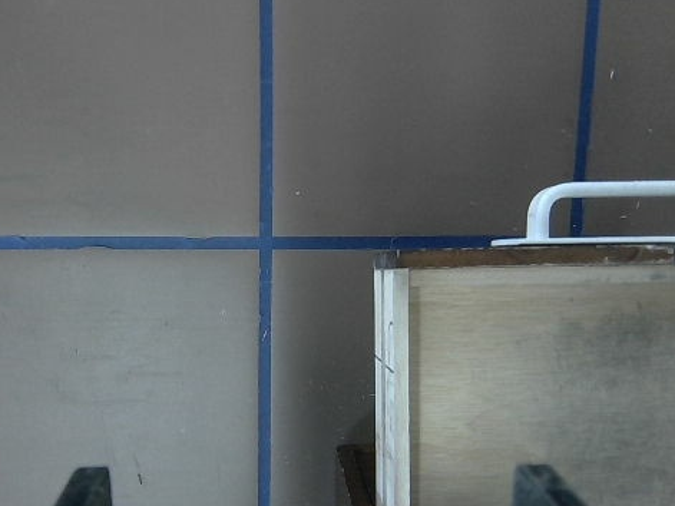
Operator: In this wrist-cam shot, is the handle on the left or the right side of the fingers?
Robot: right
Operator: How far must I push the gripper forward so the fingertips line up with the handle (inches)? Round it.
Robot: 9 in
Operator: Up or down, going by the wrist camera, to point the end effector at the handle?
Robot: up
